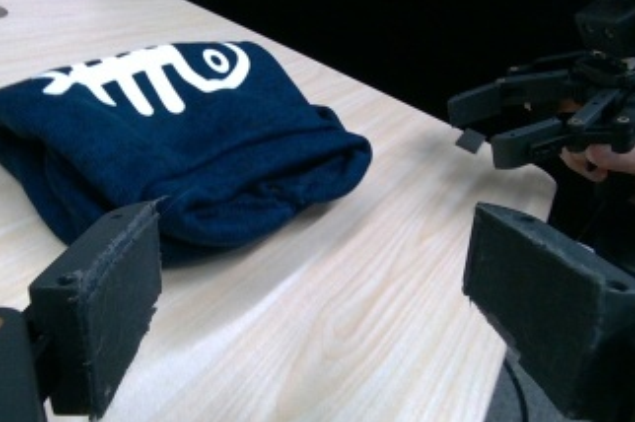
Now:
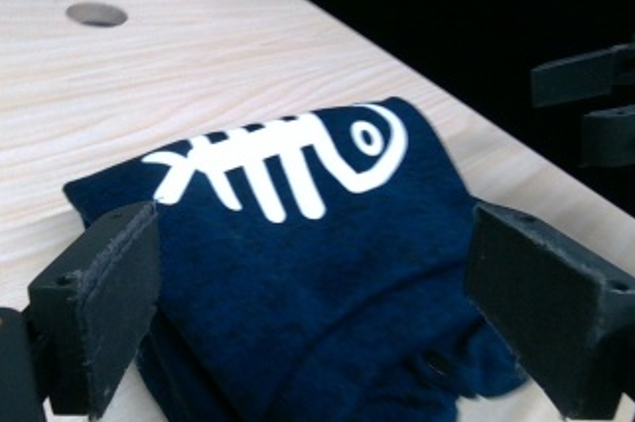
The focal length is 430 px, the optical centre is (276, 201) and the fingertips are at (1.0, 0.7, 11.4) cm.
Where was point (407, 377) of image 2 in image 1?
[251, 196]
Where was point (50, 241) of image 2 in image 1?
out of view
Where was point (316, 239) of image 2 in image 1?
[179, 125]
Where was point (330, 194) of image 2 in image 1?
[187, 94]
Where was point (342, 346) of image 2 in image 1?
[200, 177]
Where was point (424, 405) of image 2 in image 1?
[264, 207]
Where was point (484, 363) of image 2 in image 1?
[309, 185]
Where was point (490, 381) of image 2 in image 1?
[312, 191]
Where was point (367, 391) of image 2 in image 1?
[221, 202]
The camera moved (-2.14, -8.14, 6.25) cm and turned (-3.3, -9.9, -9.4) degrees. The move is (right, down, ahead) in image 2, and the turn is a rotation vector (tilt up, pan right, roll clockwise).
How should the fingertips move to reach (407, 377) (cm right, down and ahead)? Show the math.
In image 1: (251, 196)
Lens distortion: small
Corrected for the turn = (251, 196) rotated by (3.3, 9.9, 9.4) degrees = (328, 173)
Parallax in y = 173 - 377 = -204 px
Pixels from centre = 173 - 201 = -28 px
Depth = (focal length * move down - pixels from centre * move ahead) / parallax = (430 * (-8.14) - (-28) * 6.25) / (-204) = (-3500.2 - (-175)) / (-204) = -3325.2 / (-204) = 16.3 cm
Right of the camera = (x - centre x) * depth / focal length = (407 - 276) * 16.3 / 430 = 5.0 cm
Down from the camera = (y - centre y) * depth / focal length = (377 - 201) * 16.3 / 430 = 6.7 cm
From the fingertips = (right, down, depth) - fingertips = (5.0, 6.7, 16.3) - (1.0, 0.7, 11.4) = (4.0, 6.0, 4.9) cm
Would the fingertips close on that exact spot? no
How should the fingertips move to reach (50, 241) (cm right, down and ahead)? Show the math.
In image 1: out of view, so can't triangulate
Depth by eye ~ 20.3 cm
Right of the camera = (x - centre x) * depth / focal length = (50 - 276) * 20.3 / 430 = -10.7 cm
Down from the camera = (y - centre y) * depth / focal length = (241 - 201) * 20.3 / 430 = 1.9 cm
From the fingertips = (right, down, depth) - fingertips = (-10.7, 1.9, 20.3) - (1.0, 0.7, 11.4) = (-11.7, 1.2, 8.9) cm
Would the fingertips close on that exact spot? no
